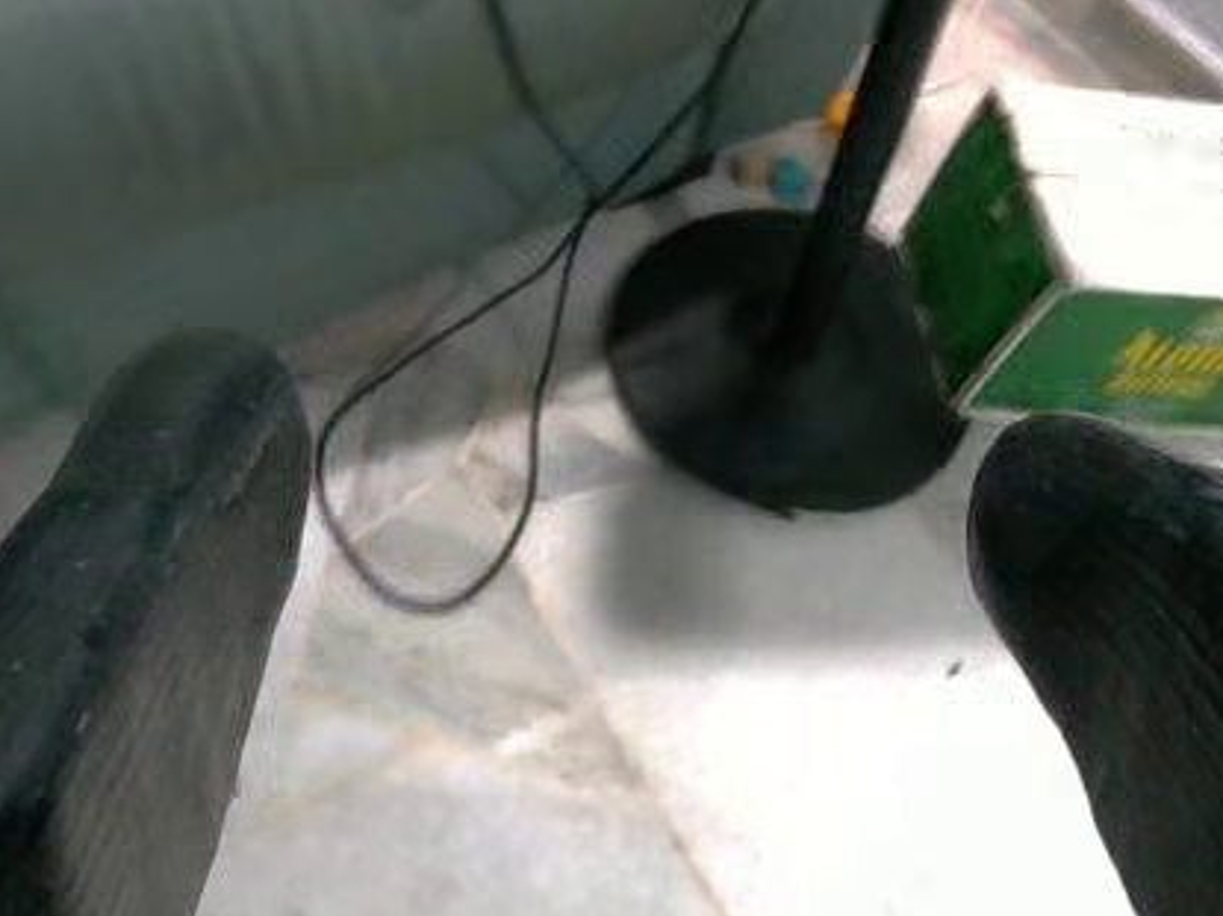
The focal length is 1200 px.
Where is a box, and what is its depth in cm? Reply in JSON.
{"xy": [1133, 257], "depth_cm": 80.0}
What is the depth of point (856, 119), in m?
0.74
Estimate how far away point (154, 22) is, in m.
0.54
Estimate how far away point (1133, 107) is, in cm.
88.1
